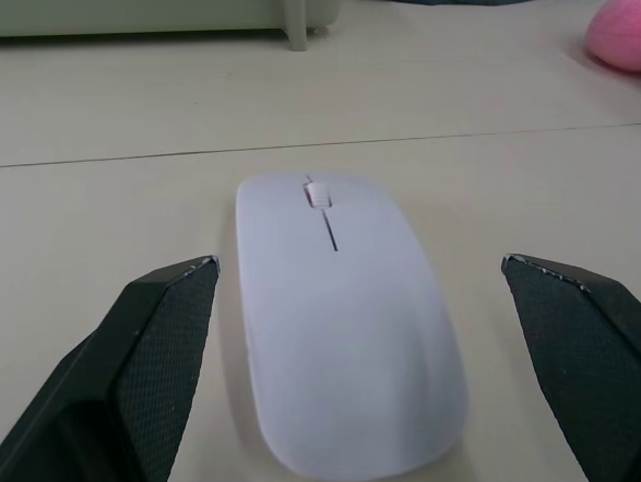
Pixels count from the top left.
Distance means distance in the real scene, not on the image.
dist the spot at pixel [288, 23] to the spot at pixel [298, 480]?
264 millimetres
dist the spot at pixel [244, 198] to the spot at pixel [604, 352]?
117 millimetres
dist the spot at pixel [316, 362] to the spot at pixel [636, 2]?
333 millimetres
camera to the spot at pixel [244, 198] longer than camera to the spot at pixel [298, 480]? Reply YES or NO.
YES
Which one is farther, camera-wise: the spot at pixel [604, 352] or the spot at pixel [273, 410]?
the spot at pixel [273, 410]
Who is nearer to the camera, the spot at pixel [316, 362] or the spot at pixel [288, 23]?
the spot at pixel [316, 362]
